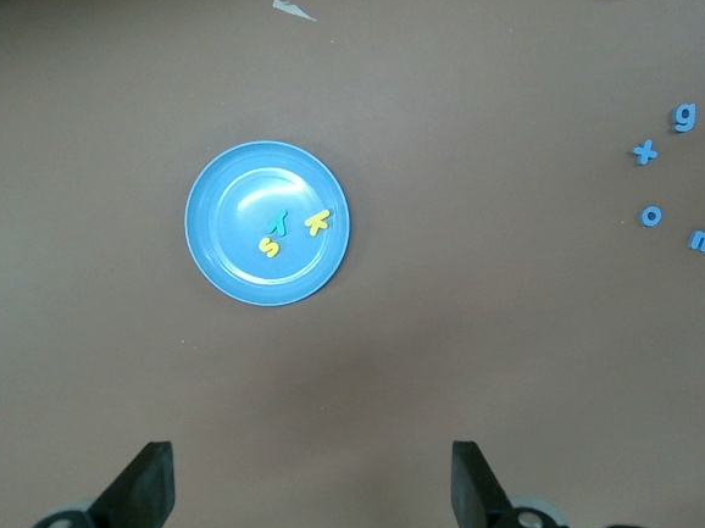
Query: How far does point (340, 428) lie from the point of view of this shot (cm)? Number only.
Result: 62.7
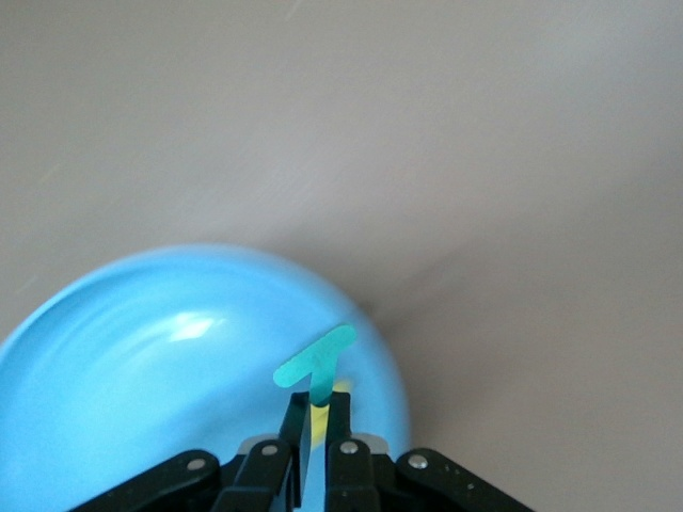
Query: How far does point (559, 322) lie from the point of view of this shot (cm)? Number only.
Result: 24.1
